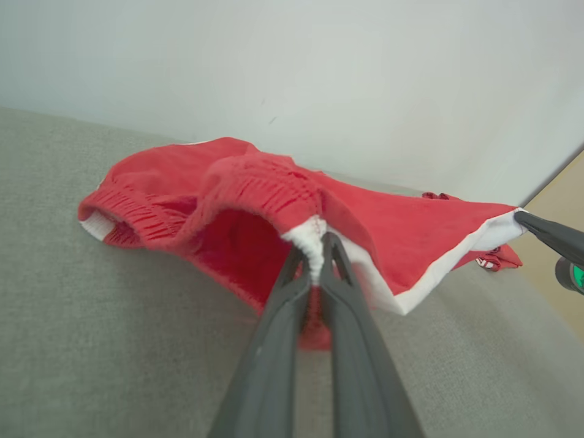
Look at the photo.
Input: distance from camera to pixel (554, 338)? Tell me briefly.
Output: The camera is separated from pixel (554, 338) by 0.383 metres.
Input: depth of pixel (472, 171)
Tell me briefly.
Output: The image puts pixel (472, 171) at a depth of 0.964 metres.
Input: Looking at this photo, what's the depth of pixel (519, 120)? Tell me briefly.
Output: Pixel (519, 120) lies at roughly 0.872 metres from the camera.
